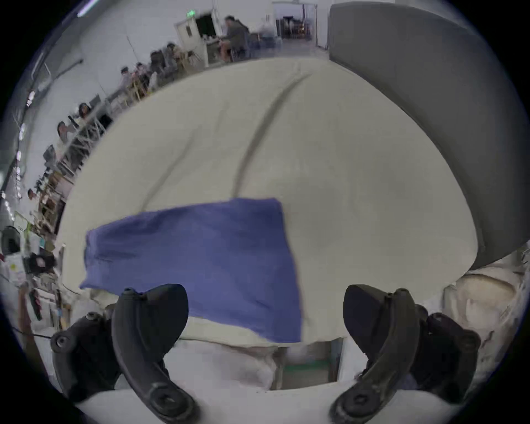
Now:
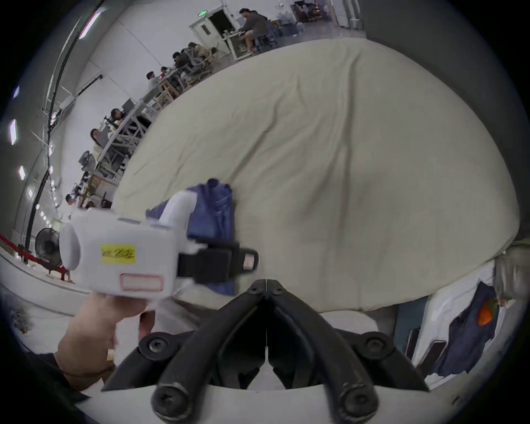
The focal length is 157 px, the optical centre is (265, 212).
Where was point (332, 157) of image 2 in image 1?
[218, 195]
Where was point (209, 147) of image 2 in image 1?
[134, 171]
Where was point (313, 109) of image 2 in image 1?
[223, 139]
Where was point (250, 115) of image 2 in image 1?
[172, 142]
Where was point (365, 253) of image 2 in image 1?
[228, 294]
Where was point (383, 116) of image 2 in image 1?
[293, 145]
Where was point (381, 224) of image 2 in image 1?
[248, 269]
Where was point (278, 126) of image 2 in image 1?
[187, 157]
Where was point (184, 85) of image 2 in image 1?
[153, 87]
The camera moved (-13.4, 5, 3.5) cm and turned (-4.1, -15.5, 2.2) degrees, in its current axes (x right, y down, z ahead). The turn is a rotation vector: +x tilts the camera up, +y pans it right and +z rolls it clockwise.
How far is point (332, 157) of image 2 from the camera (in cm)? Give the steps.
Match in image 1: (218, 195)
Lens distortion: too large to triangulate
Depth ≈ 26.1 cm
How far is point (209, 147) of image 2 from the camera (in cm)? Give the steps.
Match in image 1: (134, 171)
Lens distortion: too large to triangulate
Depth ≈ 42.2 cm
